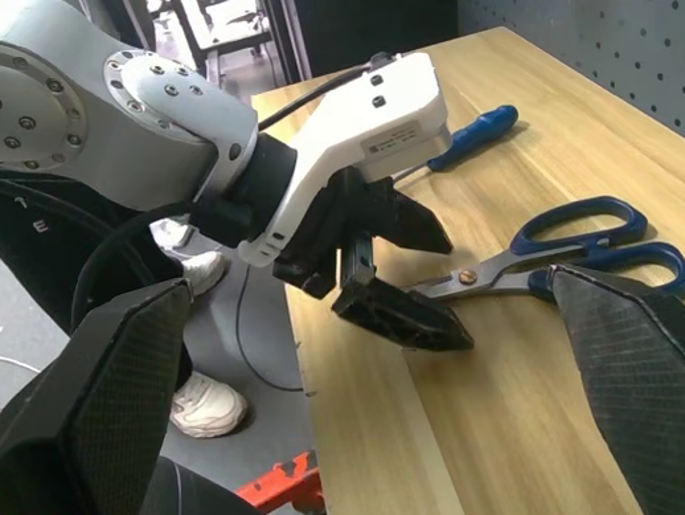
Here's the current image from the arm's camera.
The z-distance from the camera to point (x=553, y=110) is 41 cm.
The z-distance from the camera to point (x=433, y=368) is 26 cm.
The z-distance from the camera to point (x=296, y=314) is 31 cm.
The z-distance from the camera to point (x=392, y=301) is 24 cm.
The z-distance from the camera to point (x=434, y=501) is 22 cm.
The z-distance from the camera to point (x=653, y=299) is 8 cm.
